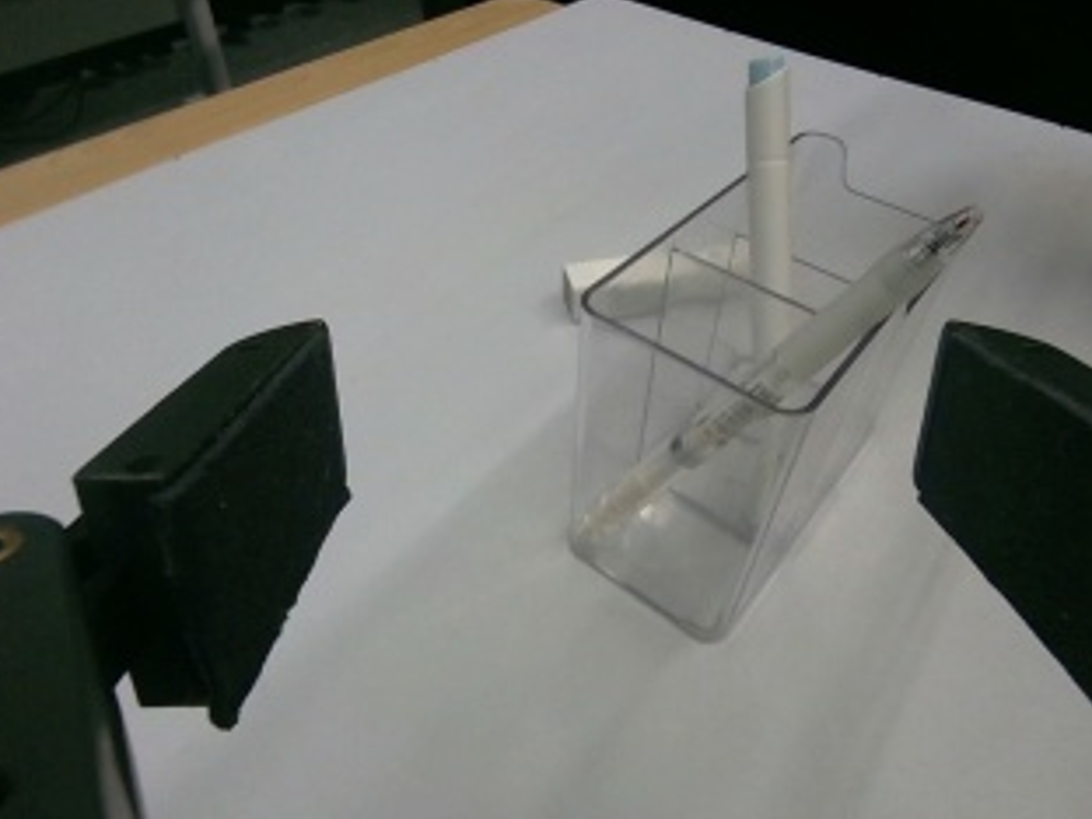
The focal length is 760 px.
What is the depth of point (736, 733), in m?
0.212
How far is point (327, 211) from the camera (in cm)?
39.6
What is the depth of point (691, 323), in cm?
22.0
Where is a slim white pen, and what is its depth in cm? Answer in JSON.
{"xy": [901, 274], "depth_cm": 16.9}
